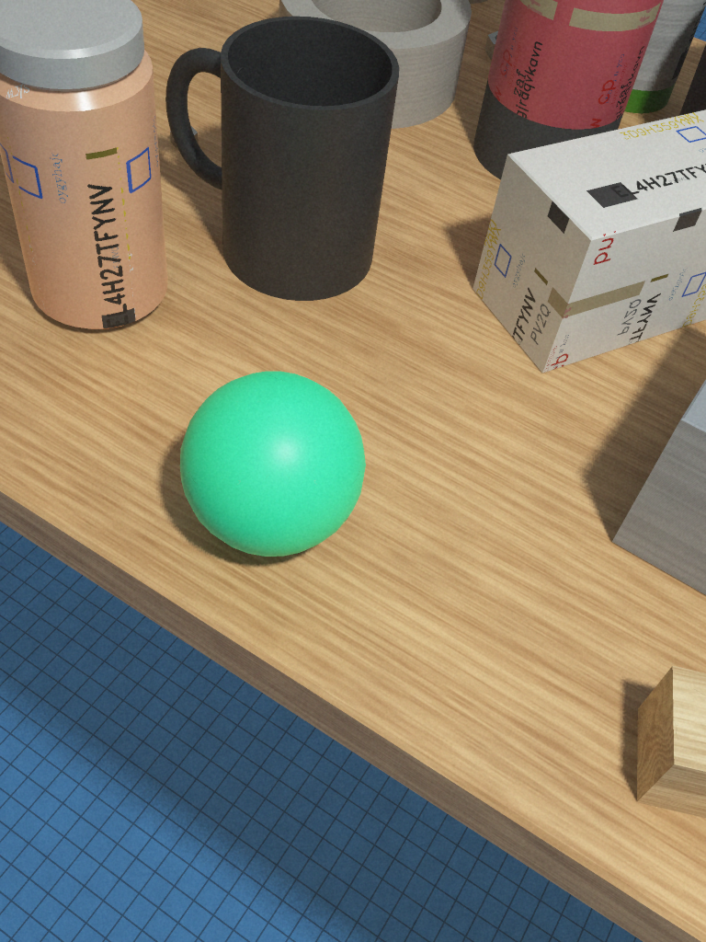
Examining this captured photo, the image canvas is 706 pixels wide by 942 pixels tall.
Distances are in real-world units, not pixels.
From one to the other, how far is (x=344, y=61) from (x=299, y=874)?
2.782 ft

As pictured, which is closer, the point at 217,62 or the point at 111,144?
the point at 111,144

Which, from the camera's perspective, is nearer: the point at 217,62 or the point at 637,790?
the point at 637,790

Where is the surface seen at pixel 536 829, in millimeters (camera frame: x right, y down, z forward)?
(59, 115, 303)

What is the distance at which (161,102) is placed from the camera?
1.762 ft

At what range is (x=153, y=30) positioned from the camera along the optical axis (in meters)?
0.585

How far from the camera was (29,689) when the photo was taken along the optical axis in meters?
1.102

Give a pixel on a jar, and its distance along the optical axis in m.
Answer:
[83,158], 0.347 m

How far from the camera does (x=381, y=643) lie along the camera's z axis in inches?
13.29

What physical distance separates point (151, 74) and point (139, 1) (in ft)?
0.999

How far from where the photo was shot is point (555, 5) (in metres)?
0.444

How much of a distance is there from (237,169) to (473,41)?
0.291 metres

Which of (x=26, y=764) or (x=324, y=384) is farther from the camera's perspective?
(x=26, y=764)

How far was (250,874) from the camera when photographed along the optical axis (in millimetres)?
1000

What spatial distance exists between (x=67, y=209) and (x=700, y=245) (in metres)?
0.267

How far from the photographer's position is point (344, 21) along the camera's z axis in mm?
583

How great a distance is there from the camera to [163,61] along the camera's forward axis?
0.564 meters

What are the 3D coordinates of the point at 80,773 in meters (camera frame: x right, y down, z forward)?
(-0.304, 0.336, 1.048)
